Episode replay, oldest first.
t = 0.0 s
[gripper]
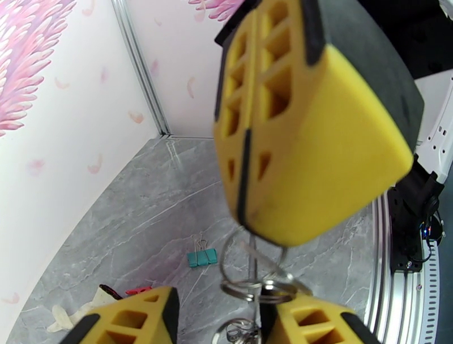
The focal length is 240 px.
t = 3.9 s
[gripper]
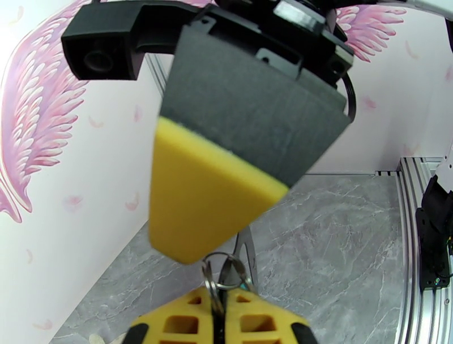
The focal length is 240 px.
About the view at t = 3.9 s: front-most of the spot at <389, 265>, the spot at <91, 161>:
The spot at <389, 265>
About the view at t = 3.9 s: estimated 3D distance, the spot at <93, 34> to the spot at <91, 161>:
23.3 inches
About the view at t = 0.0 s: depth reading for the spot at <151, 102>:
31.8 inches
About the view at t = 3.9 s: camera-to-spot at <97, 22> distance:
3.2 inches
